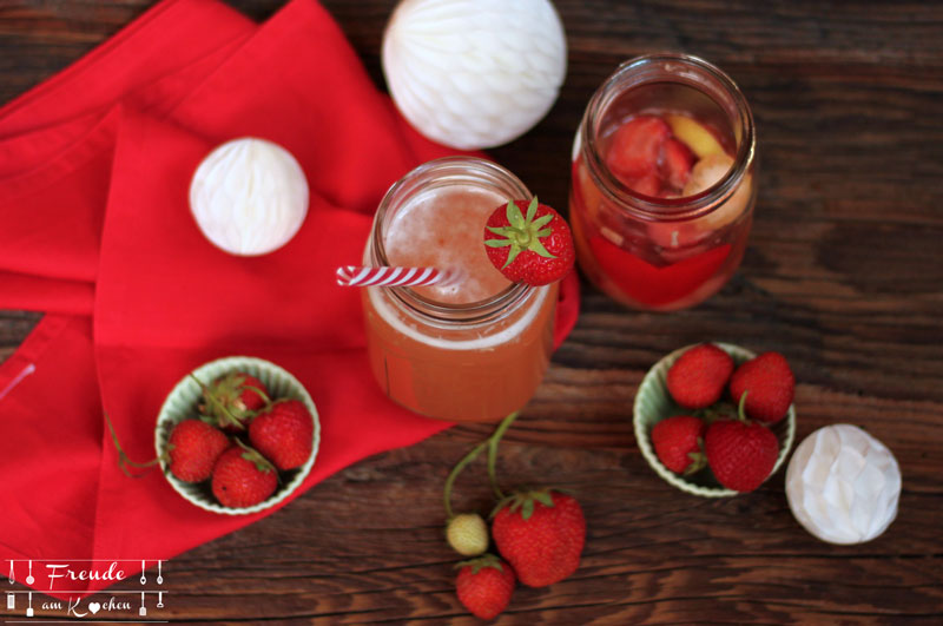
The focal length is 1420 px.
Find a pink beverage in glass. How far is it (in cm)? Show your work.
Location: (465, 315)
Endpoints: (434, 162), (472, 419)
Apparent span = sqrt((472 - 434)^2 + (419 - 162)^2) = 260 px
Real span: about 10.8 cm
Depth = focal length * real span / apparent span = 1420 * 10.8 / 260 = 59.0 cm
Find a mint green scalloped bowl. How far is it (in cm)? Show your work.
Location: (667, 407)
Endpoints: (635, 397), (780, 465)
Apparent span = sqrt((780 - 635)^2 + (465 - 397)^2) = 160 px
Real span: about 7.3 cm
Depth = focal length * real span / apparent span = 1420 * 7.3 / 160 = 64.8 cm
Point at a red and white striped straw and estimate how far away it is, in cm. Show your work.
Location: (393, 276)
Endpoints: (337, 276), (457, 276)
Apparent span = 457 - 337 = 120 px
Real span: about 4.6 cm
Depth = focal length * real span / apparent span = 1420 * 4.6 / 120 = 54.4 cm
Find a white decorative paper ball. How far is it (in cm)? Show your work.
Location: (249, 196)
Endpoints: (190, 196), (307, 197)
Apparent span = sqrt((307 - 190)^2 + (197 - 196)^2) = 117 px
Real span: about 5.3 cm
Depth = focal length * real span / apparent span = 1420 * 5.3 / 117 = 64.3 cm
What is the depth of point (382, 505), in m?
0.657
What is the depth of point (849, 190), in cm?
68.9
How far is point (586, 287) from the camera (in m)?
0.679
